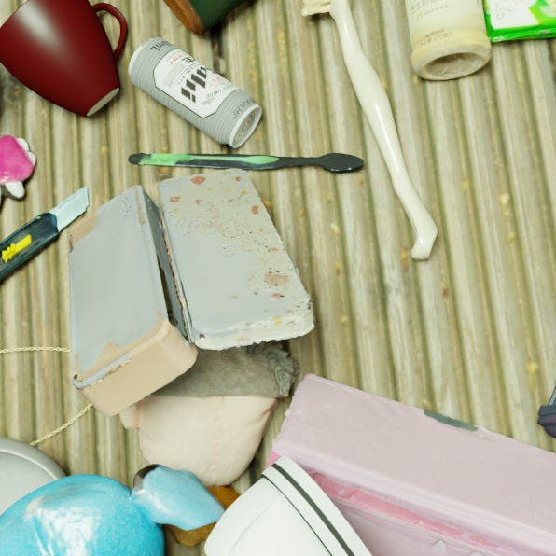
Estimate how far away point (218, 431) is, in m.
0.57
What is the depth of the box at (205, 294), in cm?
58.5
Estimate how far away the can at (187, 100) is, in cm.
67.6
